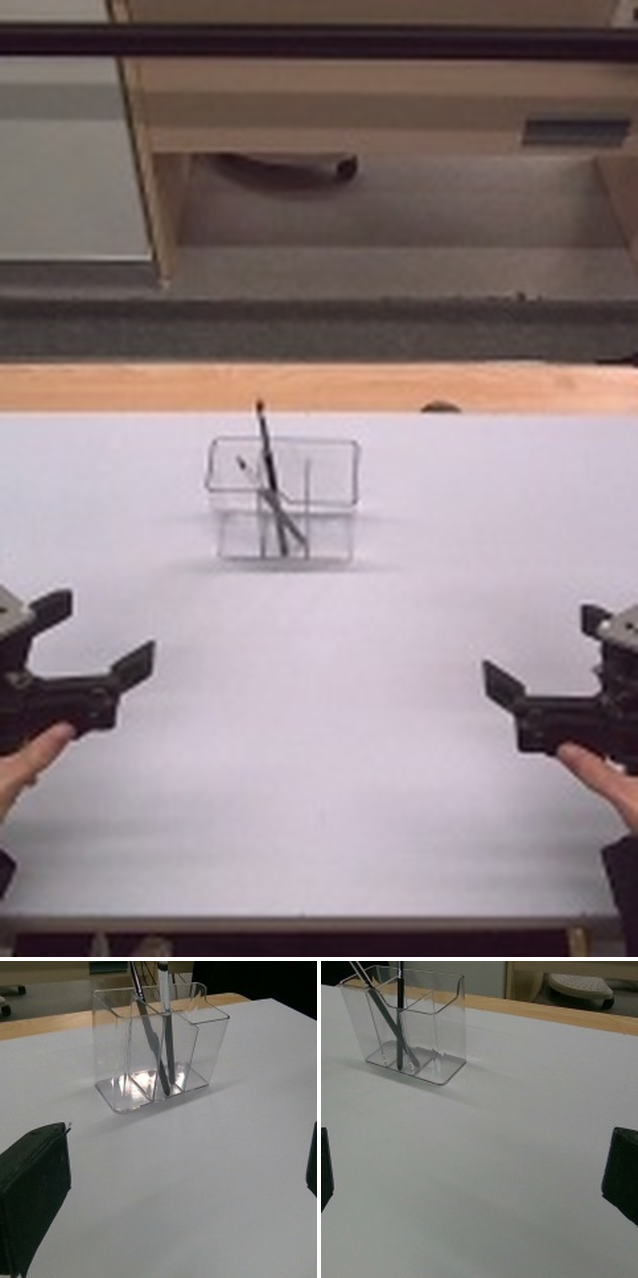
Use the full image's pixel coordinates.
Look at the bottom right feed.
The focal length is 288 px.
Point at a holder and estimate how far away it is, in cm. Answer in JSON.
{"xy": [432, 1023], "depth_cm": 27.2}
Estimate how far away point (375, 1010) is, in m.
0.303
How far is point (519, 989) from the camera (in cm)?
157.0
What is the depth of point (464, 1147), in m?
0.260
